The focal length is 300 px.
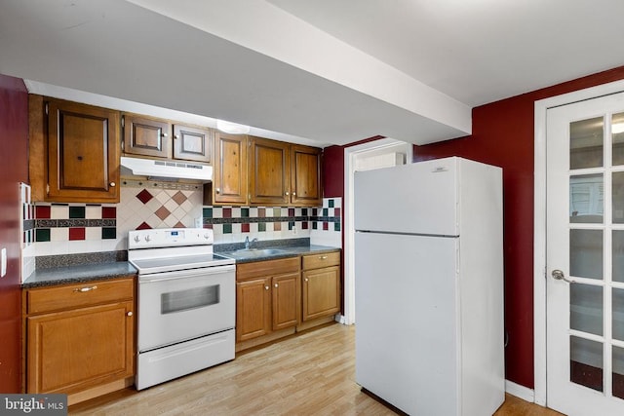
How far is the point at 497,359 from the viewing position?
6.62ft

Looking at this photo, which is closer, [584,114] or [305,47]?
[305,47]

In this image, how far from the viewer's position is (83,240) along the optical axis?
251 cm

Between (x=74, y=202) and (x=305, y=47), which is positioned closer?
(x=305, y=47)

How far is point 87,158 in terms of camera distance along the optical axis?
2305 mm

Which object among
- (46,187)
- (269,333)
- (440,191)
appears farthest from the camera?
(269,333)

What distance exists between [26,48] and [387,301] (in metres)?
2.22

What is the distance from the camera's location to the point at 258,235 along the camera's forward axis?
3.58 m

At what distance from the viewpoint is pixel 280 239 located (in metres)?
3.74

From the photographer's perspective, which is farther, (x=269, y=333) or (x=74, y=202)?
(x=269, y=333)

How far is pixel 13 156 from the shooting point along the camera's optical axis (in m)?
1.62

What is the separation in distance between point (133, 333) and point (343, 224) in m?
2.26

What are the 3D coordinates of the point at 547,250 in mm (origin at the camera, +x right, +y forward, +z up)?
(1581, 2037, -288)

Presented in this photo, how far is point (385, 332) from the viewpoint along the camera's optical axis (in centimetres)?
205

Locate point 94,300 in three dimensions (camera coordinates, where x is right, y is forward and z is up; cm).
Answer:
(-149, 207, -63)

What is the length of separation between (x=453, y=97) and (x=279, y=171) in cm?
189

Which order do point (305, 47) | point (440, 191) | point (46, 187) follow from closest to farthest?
point (305, 47), point (440, 191), point (46, 187)

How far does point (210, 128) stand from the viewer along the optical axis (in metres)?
2.92

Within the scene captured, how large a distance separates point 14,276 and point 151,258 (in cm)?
105

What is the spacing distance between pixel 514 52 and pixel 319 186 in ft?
8.09

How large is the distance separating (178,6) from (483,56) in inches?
59.0

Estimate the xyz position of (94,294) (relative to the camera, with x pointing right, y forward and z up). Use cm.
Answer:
(-149, 207, -59)

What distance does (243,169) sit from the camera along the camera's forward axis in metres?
3.12
